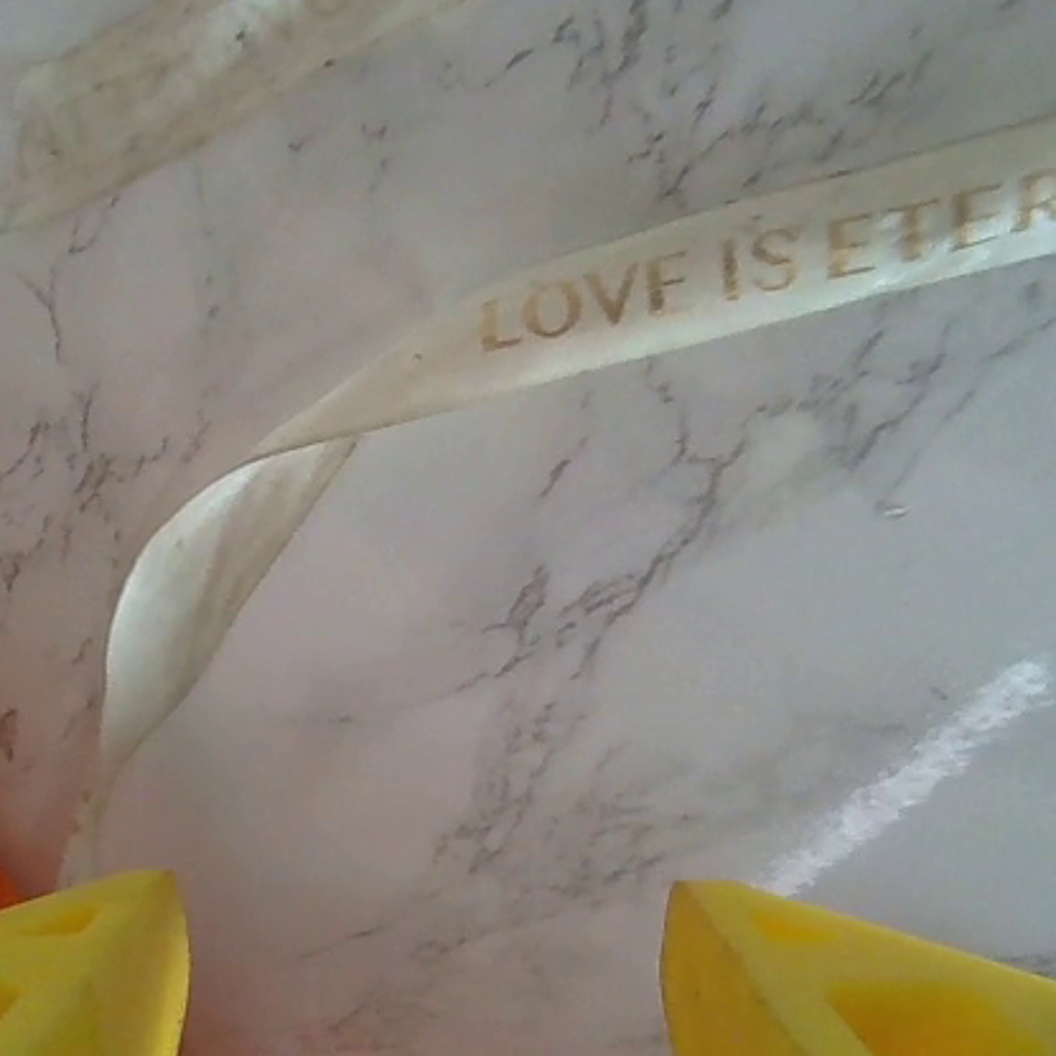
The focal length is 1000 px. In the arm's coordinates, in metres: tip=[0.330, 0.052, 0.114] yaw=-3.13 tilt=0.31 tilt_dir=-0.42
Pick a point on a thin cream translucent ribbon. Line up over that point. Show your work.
Thin cream translucent ribbon: pixel (828, 235)
Where the gripper would land: (583, 577)
Error right in the picture ≈ 0.036 m
Error up in the picture ≈ 0.062 m
Picture right, in the arm's axes = (cos(yaw), sin(yaw)) = (cos(-3.13), sin(-3.13)) = (-1.000, -0.012)
Picture up, in the arm's axes = (-sin(yaw), cos(yaw)) = (0.012, -1.000)
Move = error right × picture right + error up × picture up = 0.036 × (-1.000, -0.012) + 0.062 × (0.012, -1.000) = (-0.035, -0.062) m
New position = tip + move = (0.330, 0.052) + (-0.035, -0.062) = (0.295, -0.010) m
Distance to move = √((-0.035)² + (-0.062)²) = 0.071 m
Already lined up (within 0.02 m)? 0.071 ≥ 0.02, so no
